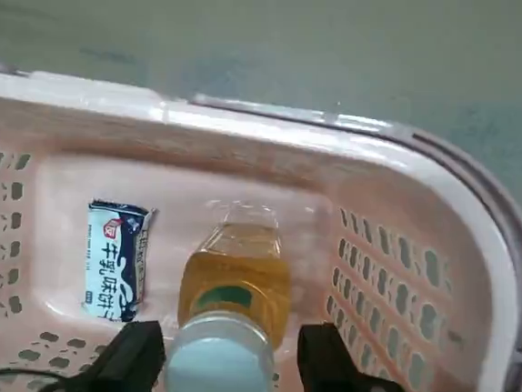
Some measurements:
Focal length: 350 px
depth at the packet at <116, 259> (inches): 10.2
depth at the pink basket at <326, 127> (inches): 4.1
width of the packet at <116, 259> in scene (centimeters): 4.2
